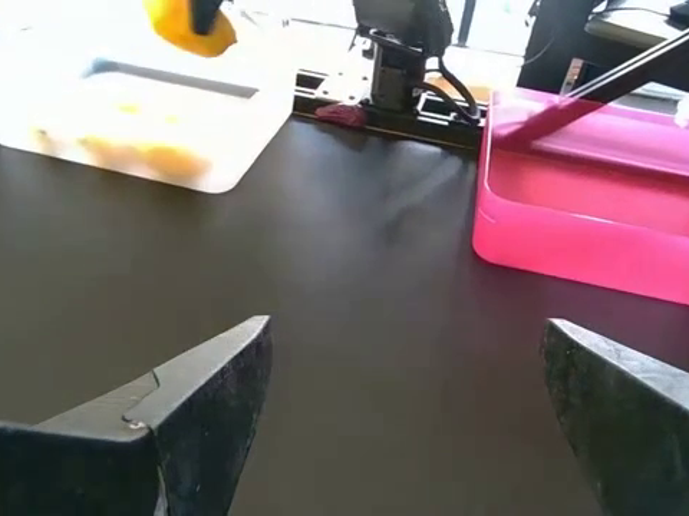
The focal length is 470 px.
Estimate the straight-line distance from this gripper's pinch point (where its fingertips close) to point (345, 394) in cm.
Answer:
17.9

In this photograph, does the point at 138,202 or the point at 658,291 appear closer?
the point at 658,291

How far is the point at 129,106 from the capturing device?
1.621ft

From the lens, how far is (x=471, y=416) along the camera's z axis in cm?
27.0

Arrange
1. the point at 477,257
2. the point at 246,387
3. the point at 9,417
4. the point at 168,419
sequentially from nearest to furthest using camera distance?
the point at 168,419
the point at 246,387
the point at 9,417
the point at 477,257

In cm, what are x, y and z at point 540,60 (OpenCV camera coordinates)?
(31.3, -31.5, 72.7)

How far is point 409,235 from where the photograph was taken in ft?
1.26

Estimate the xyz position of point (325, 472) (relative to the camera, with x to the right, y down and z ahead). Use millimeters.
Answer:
(-10, 113, 244)

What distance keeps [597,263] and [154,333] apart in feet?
1.02

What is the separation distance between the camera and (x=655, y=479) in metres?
0.07

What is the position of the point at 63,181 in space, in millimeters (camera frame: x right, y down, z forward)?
(-241, -66, 408)

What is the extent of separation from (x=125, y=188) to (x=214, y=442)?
1.244ft

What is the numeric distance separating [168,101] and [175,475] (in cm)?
51.2

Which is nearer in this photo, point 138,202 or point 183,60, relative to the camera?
point 138,202

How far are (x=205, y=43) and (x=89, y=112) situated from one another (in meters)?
0.12

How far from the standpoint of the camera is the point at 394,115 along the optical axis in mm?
490

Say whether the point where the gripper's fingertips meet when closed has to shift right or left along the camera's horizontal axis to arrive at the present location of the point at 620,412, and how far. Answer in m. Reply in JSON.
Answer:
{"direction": "right", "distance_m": 0.032}

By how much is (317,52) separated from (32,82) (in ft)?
1.02

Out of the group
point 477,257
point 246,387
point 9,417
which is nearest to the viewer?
point 246,387

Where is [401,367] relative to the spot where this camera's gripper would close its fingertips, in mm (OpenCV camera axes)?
(21, 49, 184)

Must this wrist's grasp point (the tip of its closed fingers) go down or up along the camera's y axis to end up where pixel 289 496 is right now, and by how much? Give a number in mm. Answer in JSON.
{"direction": "down", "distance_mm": 101}

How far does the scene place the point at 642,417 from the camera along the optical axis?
7.1 centimetres

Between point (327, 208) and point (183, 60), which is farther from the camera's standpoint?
point (183, 60)

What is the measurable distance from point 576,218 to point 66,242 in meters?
0.37

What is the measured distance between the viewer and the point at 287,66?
49.7 centimetres

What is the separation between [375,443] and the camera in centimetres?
25.6

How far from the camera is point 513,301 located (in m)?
0.34
